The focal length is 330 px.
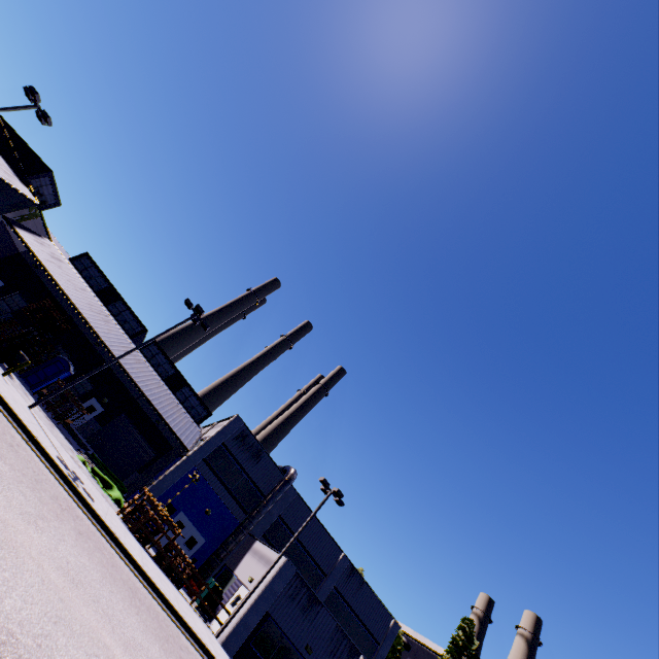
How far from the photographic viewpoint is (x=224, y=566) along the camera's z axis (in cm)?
2483

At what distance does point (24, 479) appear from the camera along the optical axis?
9375 mm

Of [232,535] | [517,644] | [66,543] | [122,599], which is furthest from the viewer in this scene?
[517,644]

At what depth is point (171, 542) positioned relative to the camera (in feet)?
59.6

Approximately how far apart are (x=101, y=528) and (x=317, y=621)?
48.5 ft

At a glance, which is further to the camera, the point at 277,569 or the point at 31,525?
the point at 277,569

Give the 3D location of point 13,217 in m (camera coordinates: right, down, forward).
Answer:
(-26.06, -9.22, 27.20)

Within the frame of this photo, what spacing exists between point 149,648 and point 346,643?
17.4m

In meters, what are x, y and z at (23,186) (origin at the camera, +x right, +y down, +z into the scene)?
(-25.09, -11.68, 26.98)

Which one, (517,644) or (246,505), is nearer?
(246,505)

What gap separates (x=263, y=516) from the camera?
26891mm

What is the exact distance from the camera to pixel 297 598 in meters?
20.0

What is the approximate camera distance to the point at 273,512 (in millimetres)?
28141

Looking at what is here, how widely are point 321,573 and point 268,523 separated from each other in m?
6.79

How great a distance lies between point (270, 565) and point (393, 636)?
1942cm

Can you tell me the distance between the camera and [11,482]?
27.4ft

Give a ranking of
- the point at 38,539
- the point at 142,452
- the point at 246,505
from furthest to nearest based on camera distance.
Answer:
the point at 142,452 > the point at 246,505 > the point at 38,539

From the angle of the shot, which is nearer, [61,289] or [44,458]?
[44,458]

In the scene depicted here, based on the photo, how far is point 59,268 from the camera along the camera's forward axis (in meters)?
29.3

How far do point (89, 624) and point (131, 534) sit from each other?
41.1ft

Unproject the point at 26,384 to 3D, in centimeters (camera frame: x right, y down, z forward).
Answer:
(-2249, 409, 2444)

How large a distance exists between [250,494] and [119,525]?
44.0 feet

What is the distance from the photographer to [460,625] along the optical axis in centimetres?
2942
